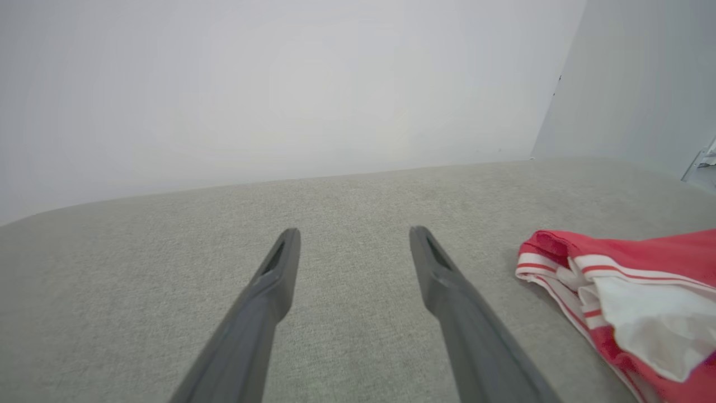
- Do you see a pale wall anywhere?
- yes
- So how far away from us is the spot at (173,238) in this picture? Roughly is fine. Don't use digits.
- two hundred seventy-eight millimetres
